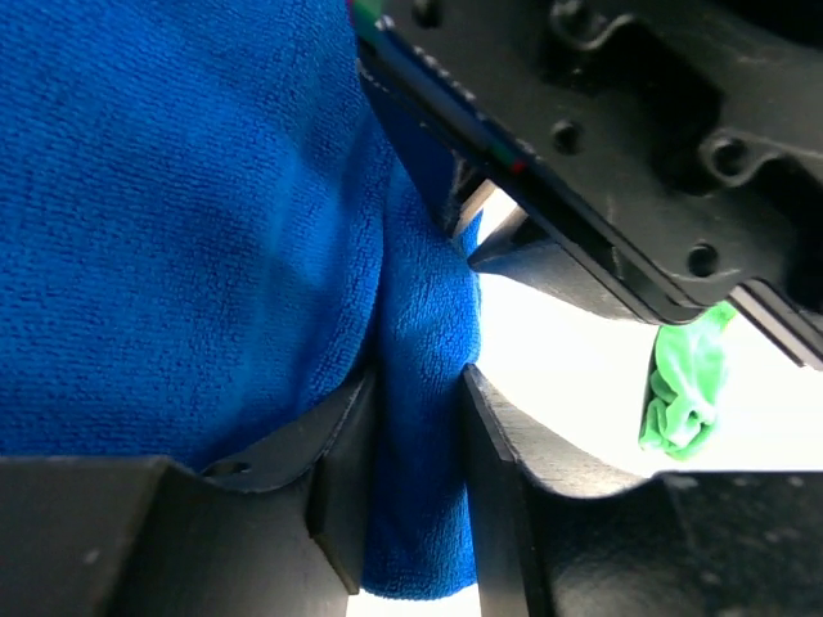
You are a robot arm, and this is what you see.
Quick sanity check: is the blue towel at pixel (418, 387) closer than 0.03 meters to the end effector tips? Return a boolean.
true
